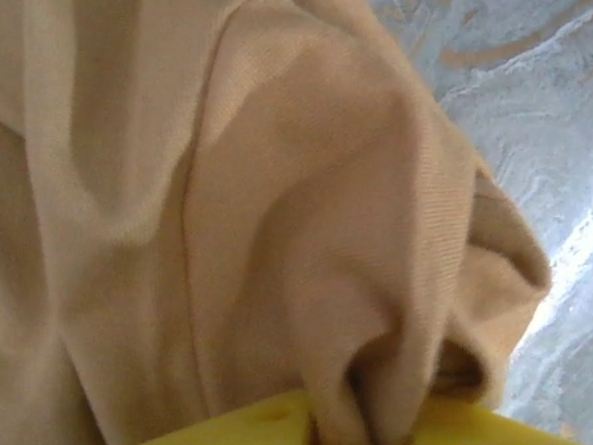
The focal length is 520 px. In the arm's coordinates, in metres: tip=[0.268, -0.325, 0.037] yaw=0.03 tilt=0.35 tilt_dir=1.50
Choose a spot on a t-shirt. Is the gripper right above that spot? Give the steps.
T-shirt: at (253, 168)
Spot straight below the gripper: (359, 417)
Gap right in the picture ≈ -0.016 m
Gap up in the picture ≈ 0.044 m
Picture right, in the arm's axes = (cos(yaw), sin(yaw)) = (cos(0.03), sin(0.03)) = (1.000, 0.030)
Picture up, in the arm's axes = (-sin(yaw), cos(yaw)) = (-0.030, 1.000)
Move = gap right × picture right + gap up × picture up = -0.016 × (1.000, 0.030) + 0.044 × (-0.030, 1.000) = (-0.017, 0.044) m
Target = tip + move = (0.268, -0.325) + (-0.017, 0.044) = (0.251, -0.281) m
Length of the move = √((-0.017)² + 0.044²) = 0.047 m
Lined up (within 0.02 m)? 0.047 ≥ 0.02, so no
